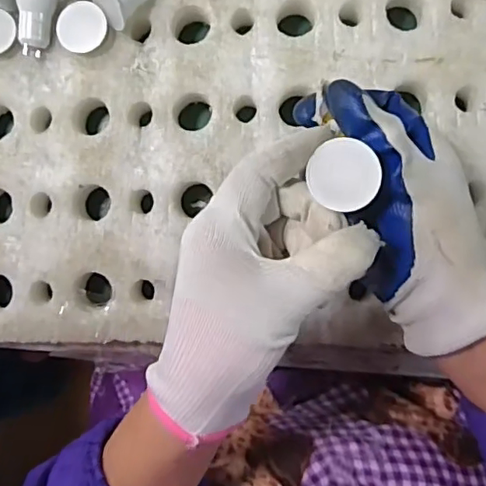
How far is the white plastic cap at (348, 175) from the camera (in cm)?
27.0
